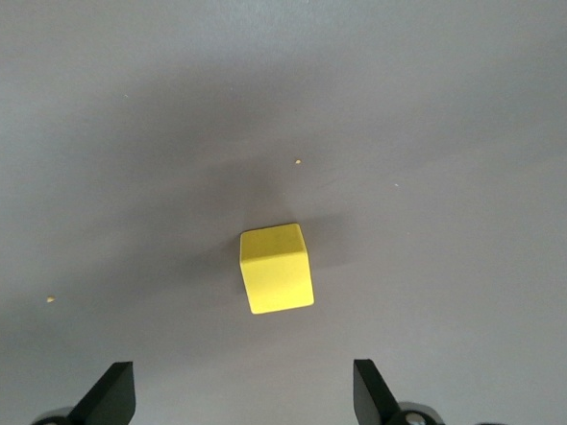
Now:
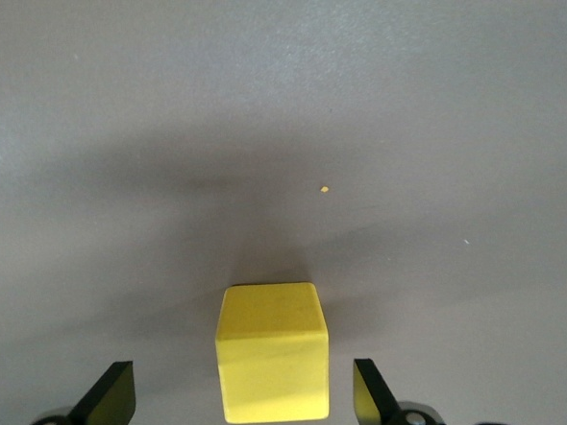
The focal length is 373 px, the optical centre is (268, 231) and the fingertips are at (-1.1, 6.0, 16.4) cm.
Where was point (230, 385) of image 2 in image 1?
[252, 290]
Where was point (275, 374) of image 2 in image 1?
[278, 280]
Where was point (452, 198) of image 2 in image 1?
[383, 157]
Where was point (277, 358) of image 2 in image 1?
[278, 271]
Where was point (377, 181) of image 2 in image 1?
[332, 153]
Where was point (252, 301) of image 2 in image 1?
[259, 239]
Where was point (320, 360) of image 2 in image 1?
[305, 269]
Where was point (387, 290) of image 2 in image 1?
[348, 222]
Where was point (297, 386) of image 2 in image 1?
[293, 286]
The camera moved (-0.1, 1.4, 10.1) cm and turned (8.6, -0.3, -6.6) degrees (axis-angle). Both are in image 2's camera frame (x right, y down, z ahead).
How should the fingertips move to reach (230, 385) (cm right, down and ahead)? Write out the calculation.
Same point in image 1: (252, 290)
Lens distortion: small
Without the rotation = (252, 290) rotated by (-8.6, 0.3, 6.6) degrees = (243, 347)
Shift in y = 347 - 385 = -38 px
Pixels from centre = 347 - 231 = 116 px
Depth = (focal length * move down - pixels from centre * move ahead) / shift = (373 * 1.4 - 116 * 10.1) / (-38) = (522.2 - 1171.6) / (-38) = -649.4 / (-38) = 17.1 cm
Right of the camera = (x - centre x) * depth / focal length = (230 - 268) * 17.1 / 373 = -1.7 cm
Down from the camera = (y - centre y) * depth / focal length = (385 - 231) * 17.1 / 373 = 7.1 cm
From the fingertips = (right, down, depth) - fingertips = (-1.7, 7.1, 17.1) - (-1.1, 6.0, 16.4) = (-0.6, 1.1, 0.7) cm
Between the fingers? maybe
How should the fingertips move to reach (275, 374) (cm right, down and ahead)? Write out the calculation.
Same point in image 1: (278, 280)
Lens distortion: small
Without the rotation = (278, 280) rotated by (-8.6, 0.3, 6.6) degrees = (271, 339)
Shift in y = 339 - 374 = -35 px
Pixels from centre = 339 - 231 = 108 px
Depth = (focal length * move down - pixels from centre * move ahead) / shift = (373 * 1.4 - 108 * 10.1) / (-35) = (522.2 - 1090.8) / (-35) = -568.6 / (-35) = 16.2 cm
Right of the camera = (x - centre x) * depth / focal length = (275 - 268) * 16.2 / 373 = 0.3 cm
Down from the camera = (y - centre y) * depth / focal length = (374 - 231) * 16.2 / 373 = 6.2 cm
From the fingertips = (right, down, depth) - fingertips = (0.3, 6.2, 16.2) - (-1.1, 6.0, 16.4) = (1.4, 0.2, -0.2) cm
Between the fingers? yes
